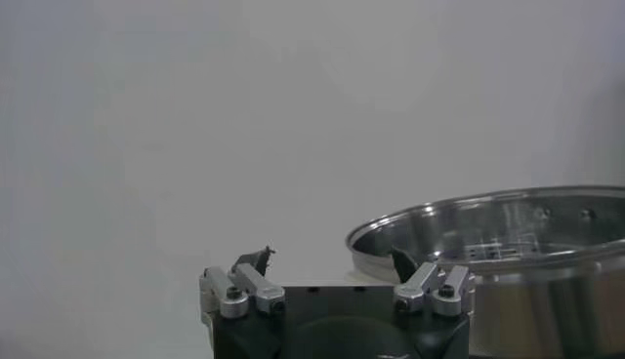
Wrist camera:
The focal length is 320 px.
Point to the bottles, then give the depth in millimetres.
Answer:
Bottles not visible
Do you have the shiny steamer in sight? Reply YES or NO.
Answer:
YES
